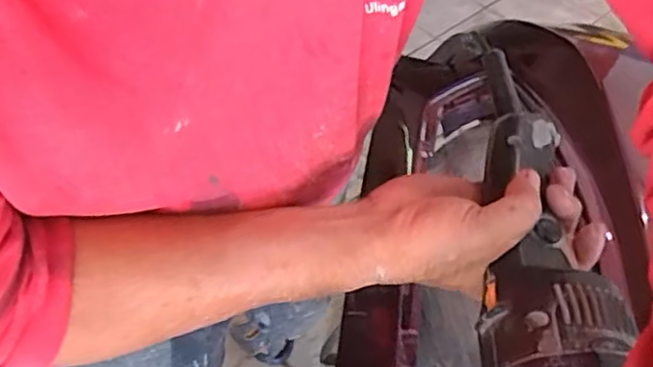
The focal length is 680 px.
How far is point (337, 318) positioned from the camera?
146.6cm

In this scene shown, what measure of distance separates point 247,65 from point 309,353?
1160 millimetres

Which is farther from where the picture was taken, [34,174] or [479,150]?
[479,150]

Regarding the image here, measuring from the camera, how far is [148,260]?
1.241ft

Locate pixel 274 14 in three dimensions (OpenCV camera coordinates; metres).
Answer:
(-0.023, -0.073, 0.300)

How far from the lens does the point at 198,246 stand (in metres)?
0.388

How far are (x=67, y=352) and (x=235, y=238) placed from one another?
4.40 inches

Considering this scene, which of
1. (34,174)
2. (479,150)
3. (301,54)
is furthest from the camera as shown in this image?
(479,150)

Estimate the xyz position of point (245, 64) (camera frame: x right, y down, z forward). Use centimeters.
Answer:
(-3.8, -5.5, 31.6)

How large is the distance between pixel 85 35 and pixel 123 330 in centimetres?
18.6

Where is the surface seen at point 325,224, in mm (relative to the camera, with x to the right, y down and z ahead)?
(-1, 26, 418)

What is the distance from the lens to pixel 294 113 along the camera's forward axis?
14.86 inches

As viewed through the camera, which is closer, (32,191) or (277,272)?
(32,191)

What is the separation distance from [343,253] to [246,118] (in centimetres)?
10.6

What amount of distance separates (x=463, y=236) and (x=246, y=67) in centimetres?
16.2

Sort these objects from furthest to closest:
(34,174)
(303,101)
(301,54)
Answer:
(303,101), (301,54), (34,174)

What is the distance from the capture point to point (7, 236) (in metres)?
0.333

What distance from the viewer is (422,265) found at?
15.94 inches

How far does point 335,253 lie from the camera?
405 mm

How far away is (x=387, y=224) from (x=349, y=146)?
0.065 meters

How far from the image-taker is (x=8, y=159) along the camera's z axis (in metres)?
0.285

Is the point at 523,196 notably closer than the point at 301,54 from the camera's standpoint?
No

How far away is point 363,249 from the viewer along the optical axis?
1.333ft
